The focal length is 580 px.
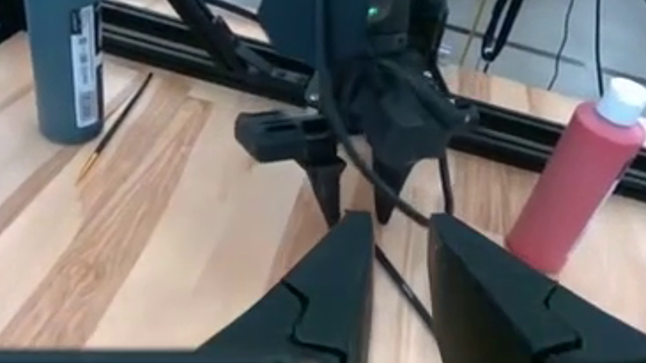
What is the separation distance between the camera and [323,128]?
406mm

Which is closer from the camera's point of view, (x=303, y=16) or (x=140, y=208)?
(x=303, y=16)

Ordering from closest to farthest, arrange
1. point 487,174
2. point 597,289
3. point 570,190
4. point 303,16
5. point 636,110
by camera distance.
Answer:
point 303,16 → point 636,110 → point 570,190 → point 597,289 → point 487,174

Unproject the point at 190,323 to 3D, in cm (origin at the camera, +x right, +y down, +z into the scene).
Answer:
(-8.2, 8.8, 37.2)

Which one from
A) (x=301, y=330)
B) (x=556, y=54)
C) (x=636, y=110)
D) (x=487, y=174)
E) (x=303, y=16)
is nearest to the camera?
(x=301, y=330)

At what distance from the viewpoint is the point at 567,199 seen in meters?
0.416

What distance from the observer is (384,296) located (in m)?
0.415

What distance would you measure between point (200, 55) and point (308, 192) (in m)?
0.202

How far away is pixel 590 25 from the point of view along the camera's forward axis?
3.132 meters

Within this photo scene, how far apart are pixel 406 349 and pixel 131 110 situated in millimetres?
313

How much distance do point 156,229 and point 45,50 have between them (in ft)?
0.498

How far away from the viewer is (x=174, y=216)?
43.4 centimetres

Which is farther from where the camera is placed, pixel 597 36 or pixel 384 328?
pixel 597 36

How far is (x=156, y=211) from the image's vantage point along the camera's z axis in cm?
43.5

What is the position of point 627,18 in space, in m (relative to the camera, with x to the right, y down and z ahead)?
(1.847, -0.984, 3.332)

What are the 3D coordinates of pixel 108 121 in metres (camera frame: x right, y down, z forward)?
(-0.184, -0.052, 0.501)

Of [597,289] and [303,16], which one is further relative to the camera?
[597,289]

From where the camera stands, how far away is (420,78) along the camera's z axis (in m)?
0.362

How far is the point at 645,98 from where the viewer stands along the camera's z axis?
1.223ft

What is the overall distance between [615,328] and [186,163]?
1.445 ft

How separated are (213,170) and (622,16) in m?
3.574

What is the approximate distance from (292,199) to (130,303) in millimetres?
151

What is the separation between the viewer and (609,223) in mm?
525
